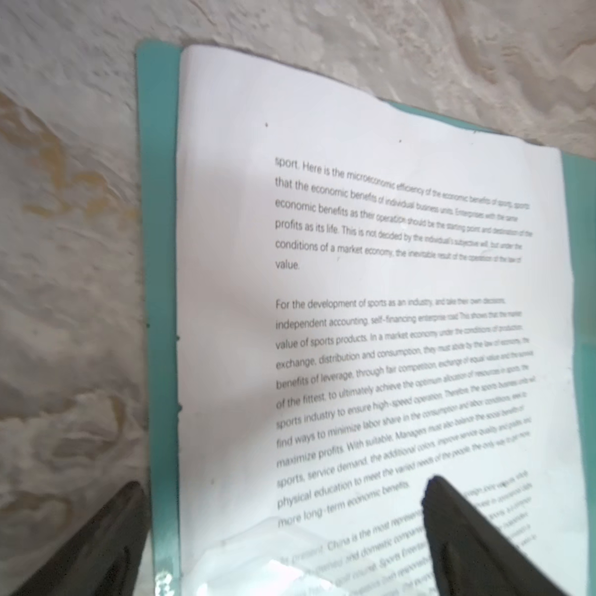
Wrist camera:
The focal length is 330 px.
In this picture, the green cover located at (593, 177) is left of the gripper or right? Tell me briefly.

For the green cover located at (593, 177), it's right.

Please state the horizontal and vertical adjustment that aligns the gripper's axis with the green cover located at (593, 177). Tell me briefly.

Shift 194 mm right and 61 mm up.

